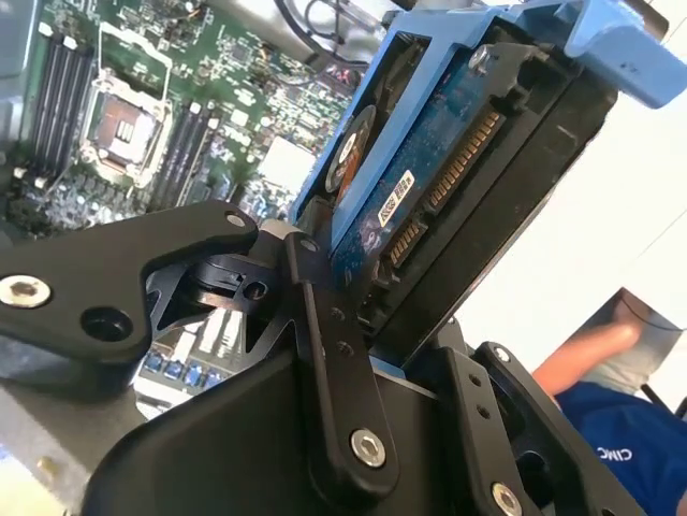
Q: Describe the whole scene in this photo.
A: Black gripper fingers with silver screws hold a hard drive in a blue plastic caddy, seen up close. Behind it on the left is a green motherboard with a processor socket and dark memory slots. On the right is a pale surface, with a person in a blue top partly visible at the lower right.
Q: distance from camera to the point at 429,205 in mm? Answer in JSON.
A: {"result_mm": 102}
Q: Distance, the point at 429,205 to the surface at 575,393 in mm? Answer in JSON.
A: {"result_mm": 984}
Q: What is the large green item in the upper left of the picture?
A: It is a computer circuit board, or motherboard.
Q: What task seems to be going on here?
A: Handling a hard drive for computer assembly or disassembly
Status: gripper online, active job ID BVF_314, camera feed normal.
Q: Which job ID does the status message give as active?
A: The active job ID is BVF_314.
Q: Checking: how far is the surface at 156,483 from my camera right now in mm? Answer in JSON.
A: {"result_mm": 54}
